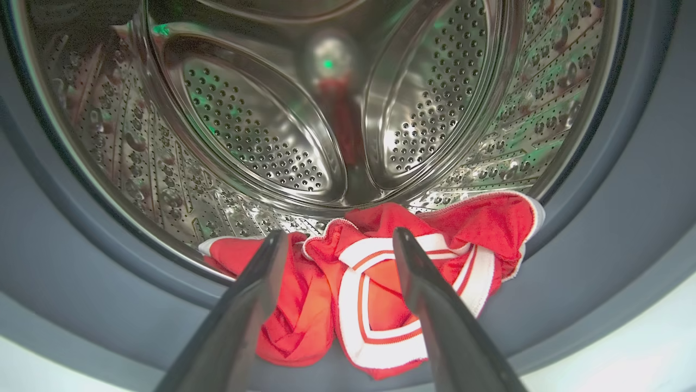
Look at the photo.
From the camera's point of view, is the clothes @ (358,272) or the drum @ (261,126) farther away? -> drum
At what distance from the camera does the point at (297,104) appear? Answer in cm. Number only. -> 40.7
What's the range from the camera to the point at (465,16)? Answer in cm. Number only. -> 32.7
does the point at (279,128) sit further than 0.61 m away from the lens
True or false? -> false
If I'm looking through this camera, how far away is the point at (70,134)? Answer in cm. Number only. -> 15.5
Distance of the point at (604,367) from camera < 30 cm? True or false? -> true
